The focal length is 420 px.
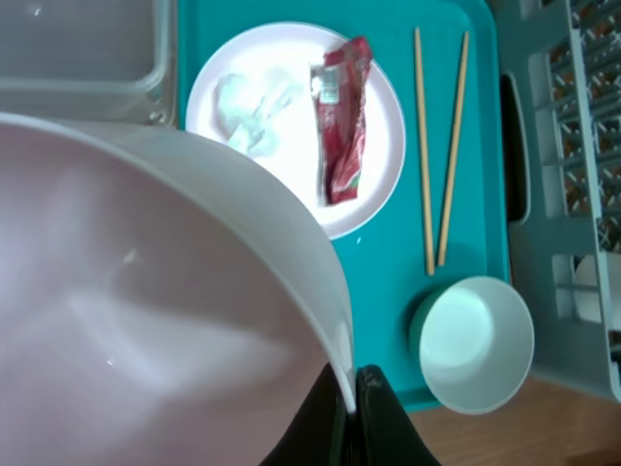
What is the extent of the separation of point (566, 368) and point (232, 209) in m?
0.409

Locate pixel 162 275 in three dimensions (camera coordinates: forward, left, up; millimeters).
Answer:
(151, 51, -15)

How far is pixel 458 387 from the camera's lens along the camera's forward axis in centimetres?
38.7

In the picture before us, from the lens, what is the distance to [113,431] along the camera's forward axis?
0.143m

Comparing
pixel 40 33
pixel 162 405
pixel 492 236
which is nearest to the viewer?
pixel 162 405

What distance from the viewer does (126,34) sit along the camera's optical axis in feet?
1.135

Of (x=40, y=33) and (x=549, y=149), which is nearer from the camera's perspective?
(x=40, y=33)

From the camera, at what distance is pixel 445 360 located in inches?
15.66

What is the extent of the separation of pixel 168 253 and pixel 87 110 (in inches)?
8.02

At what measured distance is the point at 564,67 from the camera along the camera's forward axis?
1.130 ft

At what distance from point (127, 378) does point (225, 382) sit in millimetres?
33

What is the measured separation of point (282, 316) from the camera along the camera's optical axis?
14.4cm

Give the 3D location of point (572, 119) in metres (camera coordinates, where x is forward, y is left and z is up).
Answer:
(0.346, -0.230, 0.100)

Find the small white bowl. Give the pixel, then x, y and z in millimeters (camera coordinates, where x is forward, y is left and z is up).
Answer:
(132, 298), at (152, 61, -23)

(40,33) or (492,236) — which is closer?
(40,33)

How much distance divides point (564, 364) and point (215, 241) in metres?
0.379

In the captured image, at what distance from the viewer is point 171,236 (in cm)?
14.2

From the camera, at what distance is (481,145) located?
16.31 inches
